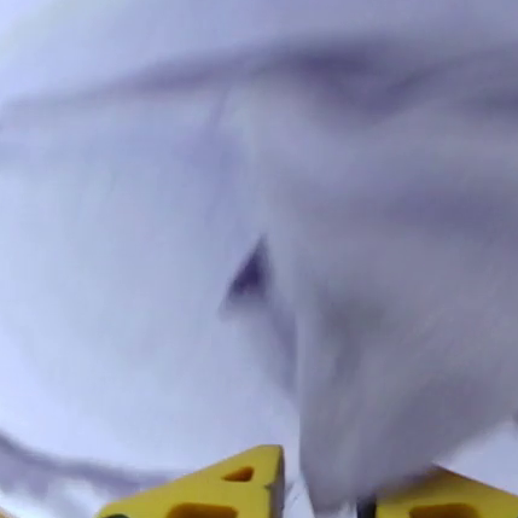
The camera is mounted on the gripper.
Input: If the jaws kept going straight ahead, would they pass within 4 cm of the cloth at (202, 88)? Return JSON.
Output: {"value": false}
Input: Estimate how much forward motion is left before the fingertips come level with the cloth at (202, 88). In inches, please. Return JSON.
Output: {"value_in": 3.1}
